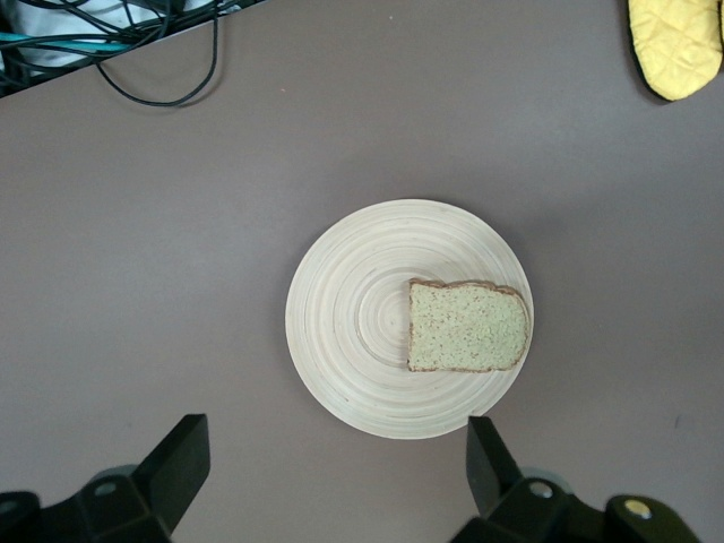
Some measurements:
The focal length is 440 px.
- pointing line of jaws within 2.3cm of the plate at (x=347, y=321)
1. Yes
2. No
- 2. No
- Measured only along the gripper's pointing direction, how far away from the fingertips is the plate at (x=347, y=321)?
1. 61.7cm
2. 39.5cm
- 2. 39.5cm
